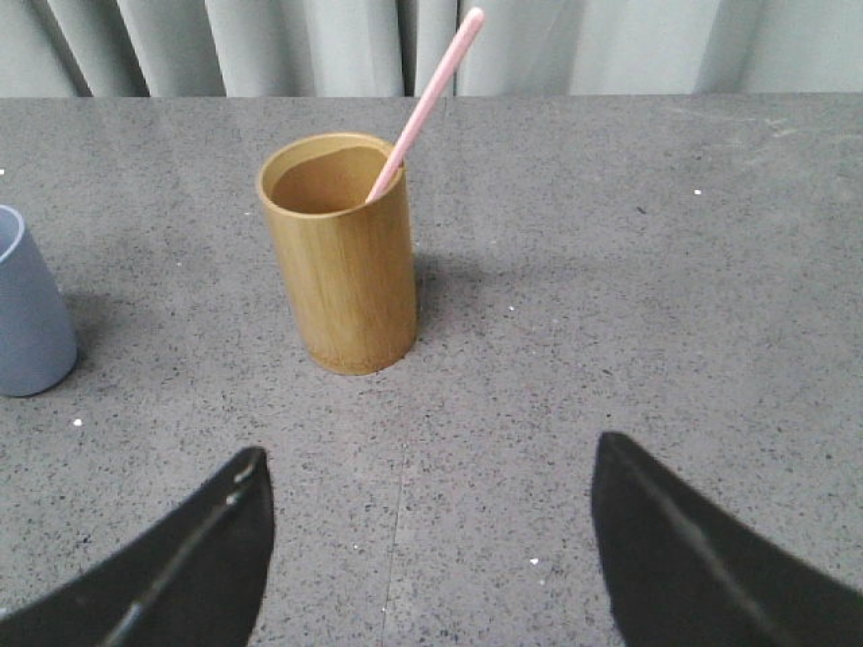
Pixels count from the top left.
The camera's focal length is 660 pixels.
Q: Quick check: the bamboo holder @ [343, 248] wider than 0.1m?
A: No.
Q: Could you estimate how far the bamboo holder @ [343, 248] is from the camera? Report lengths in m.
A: About 0.347m from the camera.
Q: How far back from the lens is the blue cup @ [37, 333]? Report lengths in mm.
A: Close to 399mm.
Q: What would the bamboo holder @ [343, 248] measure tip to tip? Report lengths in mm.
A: It measures roughly 148mm.
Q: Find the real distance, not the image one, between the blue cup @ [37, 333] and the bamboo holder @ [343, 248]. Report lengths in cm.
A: Approximately 20.1cm.
